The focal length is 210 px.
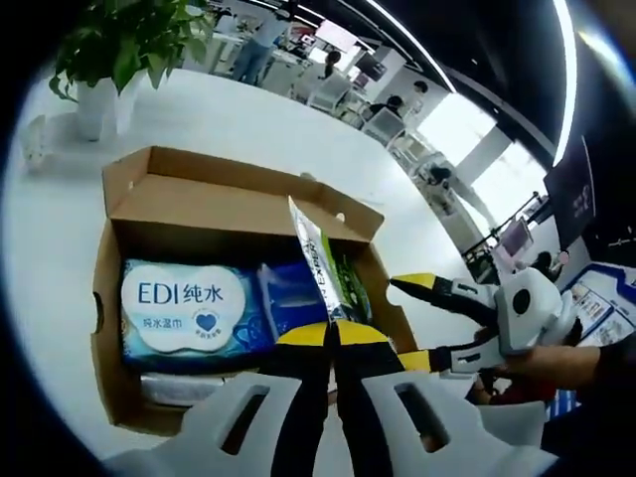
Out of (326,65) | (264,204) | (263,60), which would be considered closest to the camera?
(264,204)

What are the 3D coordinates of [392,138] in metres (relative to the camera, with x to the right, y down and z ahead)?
(0.899, -1.266, 2.624)

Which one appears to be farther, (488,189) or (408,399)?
(488,189)

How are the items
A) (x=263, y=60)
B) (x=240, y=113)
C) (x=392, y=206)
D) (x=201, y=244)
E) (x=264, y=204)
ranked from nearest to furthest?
(x=201, y=244) < (x=264, y=204) < (x=240, y=113) < (x=392, y=206) < (x=263, y=60)

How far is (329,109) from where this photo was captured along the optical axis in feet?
8.420

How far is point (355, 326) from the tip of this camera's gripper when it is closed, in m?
0.030

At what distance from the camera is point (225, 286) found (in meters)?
0.158

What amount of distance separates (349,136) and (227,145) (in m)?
0.620

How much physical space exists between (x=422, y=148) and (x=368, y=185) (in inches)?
163.92

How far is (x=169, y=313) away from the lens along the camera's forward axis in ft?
0.382

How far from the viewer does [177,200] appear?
17.6 cm

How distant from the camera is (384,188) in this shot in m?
0.682

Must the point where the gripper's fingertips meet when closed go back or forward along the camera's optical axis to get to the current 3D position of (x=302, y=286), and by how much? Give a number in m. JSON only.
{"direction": "forward", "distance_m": 0.088}

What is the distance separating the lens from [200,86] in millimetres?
467

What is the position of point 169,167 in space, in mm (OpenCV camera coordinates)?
(-217, -86, 221)

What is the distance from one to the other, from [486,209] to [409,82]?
4.248 meters

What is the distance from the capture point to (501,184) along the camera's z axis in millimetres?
3436

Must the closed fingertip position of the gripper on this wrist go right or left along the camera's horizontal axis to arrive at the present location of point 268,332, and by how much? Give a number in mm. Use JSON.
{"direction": "left", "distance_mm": 50}

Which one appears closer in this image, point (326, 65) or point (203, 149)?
point (203, 149)

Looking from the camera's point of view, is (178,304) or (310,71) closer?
(178,304)

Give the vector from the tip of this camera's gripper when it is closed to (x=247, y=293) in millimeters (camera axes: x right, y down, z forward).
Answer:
(-70, 7, 53)

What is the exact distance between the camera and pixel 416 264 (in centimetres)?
49.1

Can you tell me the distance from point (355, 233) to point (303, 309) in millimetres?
132

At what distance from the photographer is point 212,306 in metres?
0.141

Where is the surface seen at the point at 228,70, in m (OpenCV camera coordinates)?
(-1.335, -2.161, 1.991)

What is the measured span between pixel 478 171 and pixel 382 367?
17.568 feet

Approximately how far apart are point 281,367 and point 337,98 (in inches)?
118.30
